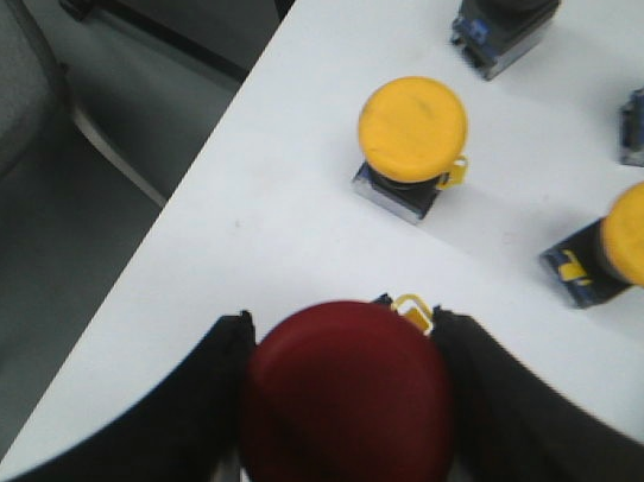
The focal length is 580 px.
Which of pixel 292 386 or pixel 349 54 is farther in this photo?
pixel 349 54

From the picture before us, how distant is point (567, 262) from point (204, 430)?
18.1cm

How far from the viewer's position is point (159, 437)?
77 millimetres

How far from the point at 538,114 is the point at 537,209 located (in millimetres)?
46

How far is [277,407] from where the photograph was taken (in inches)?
3.98

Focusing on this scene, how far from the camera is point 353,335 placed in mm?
101

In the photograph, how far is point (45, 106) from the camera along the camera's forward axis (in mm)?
634

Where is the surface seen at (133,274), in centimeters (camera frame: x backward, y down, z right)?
(-27.4, 1.6, -8.7)

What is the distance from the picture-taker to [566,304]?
25.6 cm

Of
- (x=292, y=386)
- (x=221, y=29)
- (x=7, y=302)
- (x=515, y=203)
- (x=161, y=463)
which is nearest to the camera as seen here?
(x=161, y=463)

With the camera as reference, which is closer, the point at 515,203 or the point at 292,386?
the point at 292,386

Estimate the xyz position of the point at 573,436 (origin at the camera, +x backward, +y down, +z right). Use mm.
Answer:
(-74, 25, 32)

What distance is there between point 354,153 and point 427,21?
77mm

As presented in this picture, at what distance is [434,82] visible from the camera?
0.202 meters

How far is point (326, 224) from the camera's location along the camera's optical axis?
0.272 metres

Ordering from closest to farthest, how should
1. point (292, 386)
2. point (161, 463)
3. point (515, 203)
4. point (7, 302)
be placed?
point (161, 463)
point (292, 386)
point (515, 203)
point (7, 302)

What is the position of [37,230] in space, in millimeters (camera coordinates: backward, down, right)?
(-1080, -19, -514)

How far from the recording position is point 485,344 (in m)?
0.103

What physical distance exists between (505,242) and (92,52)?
3.545ft

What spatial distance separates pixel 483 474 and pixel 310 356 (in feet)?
0.108

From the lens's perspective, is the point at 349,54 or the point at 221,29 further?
the point at 221,29

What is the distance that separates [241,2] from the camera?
29.77 inches

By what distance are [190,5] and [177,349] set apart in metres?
0.729
